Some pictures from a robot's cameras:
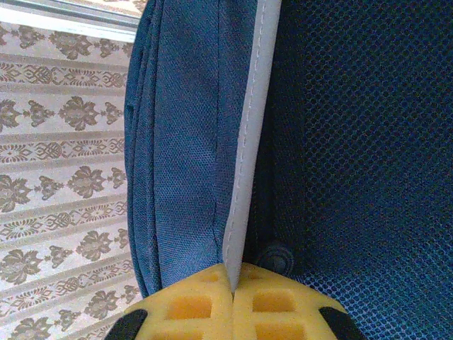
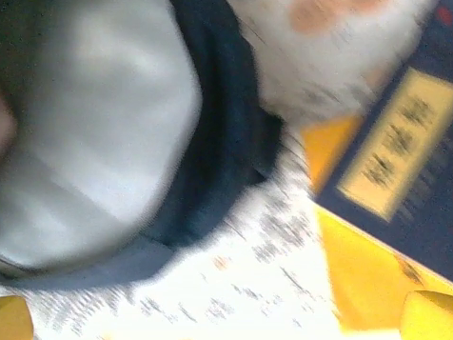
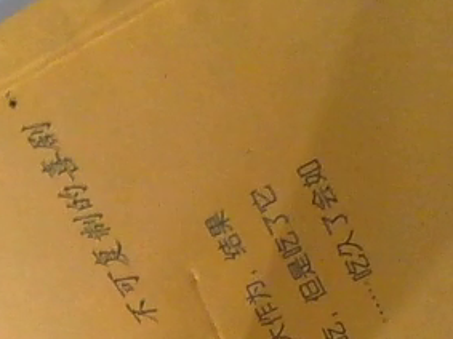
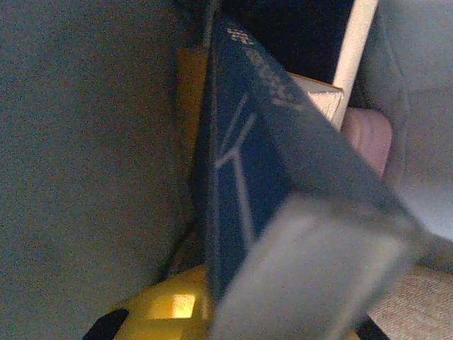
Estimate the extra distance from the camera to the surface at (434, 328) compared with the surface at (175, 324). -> ~4.4 inches
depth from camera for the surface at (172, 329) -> ~2.3 inches
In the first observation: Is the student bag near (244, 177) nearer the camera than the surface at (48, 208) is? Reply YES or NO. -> YES
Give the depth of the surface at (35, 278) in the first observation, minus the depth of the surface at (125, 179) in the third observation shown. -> 17.3 inches
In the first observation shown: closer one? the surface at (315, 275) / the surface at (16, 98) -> the surface at (315, 275)
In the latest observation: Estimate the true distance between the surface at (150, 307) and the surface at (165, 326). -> ~0.3 inches
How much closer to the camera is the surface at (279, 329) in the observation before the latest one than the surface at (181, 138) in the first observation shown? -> 0.9 inches
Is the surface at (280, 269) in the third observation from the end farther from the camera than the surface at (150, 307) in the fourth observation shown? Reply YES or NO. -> YES
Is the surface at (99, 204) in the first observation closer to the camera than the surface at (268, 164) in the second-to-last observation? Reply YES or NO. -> NO
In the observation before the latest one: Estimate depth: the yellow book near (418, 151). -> ~3.4 inches
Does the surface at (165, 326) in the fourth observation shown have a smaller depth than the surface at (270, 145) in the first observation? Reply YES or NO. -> YES
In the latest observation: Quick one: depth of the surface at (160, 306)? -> ~2.5 inches
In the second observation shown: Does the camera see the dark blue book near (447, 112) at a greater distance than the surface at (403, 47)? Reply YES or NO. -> NO
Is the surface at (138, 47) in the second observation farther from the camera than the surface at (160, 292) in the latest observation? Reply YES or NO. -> YES
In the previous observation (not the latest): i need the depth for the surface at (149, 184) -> ~3.5 inches
